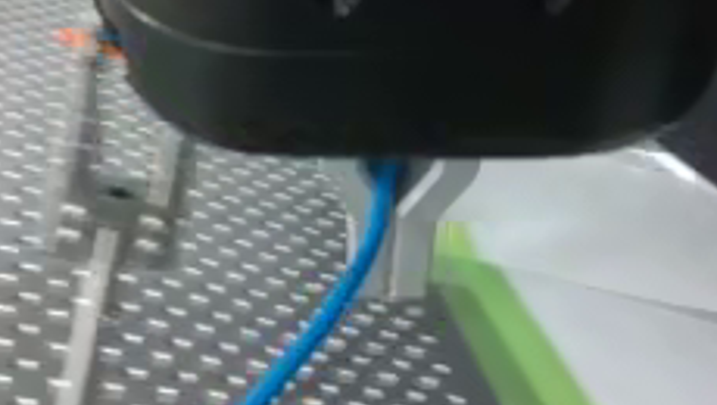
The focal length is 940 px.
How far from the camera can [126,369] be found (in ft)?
1.179

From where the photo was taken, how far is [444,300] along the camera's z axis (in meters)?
0.478

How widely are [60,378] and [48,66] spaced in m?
0.266

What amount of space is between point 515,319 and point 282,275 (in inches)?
4.90

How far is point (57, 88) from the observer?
535 mm

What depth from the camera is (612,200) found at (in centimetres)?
69.8

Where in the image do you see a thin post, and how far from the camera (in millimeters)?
(76, 350), 254 millimeters

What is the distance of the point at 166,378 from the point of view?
36.2cm

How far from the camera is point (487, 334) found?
0.465 metres

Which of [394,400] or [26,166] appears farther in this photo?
[26,166]

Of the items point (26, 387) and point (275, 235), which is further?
point (275, 235)

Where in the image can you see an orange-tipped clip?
[85, 38]

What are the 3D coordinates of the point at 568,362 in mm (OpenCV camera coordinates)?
(103, 79, 468)

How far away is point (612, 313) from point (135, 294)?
0.270 meters

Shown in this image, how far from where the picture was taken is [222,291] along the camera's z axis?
422mm

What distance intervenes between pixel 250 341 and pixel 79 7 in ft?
1.134

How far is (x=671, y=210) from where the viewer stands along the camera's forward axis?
2.393 feet

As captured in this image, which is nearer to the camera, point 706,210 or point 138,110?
point 138,110

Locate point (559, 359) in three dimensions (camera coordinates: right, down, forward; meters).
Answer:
(0.098, 0.077, 0.466)
